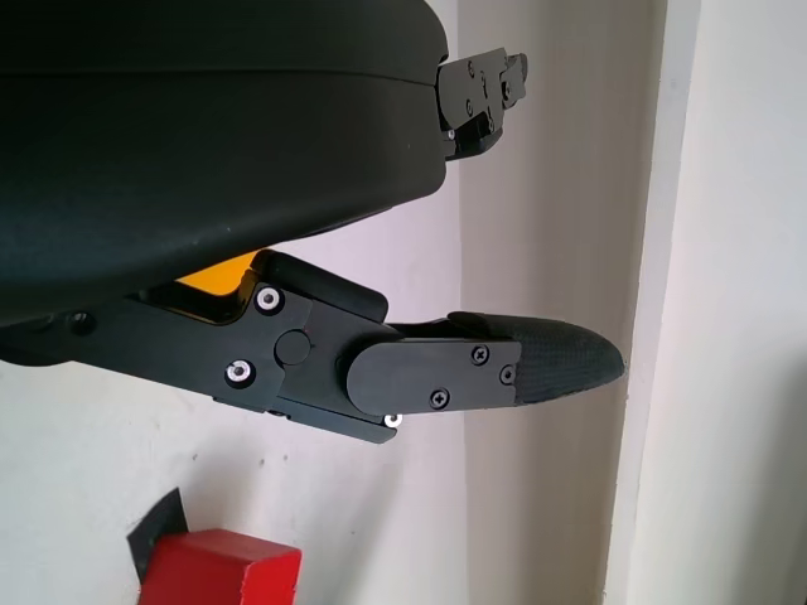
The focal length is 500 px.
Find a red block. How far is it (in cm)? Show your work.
Pixel: (221, 571)
Edge pixels: (148, 567), (300, 567)
Span in pixels = 300 - 148 = 152 px
True span ≈ 5.9 cm
Distance = focal length · true span / span in pixels = 500 · 5.9 / 152 = 19.4 cm
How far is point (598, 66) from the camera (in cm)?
44.7
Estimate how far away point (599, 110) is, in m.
0.459
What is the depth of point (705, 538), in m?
0.581
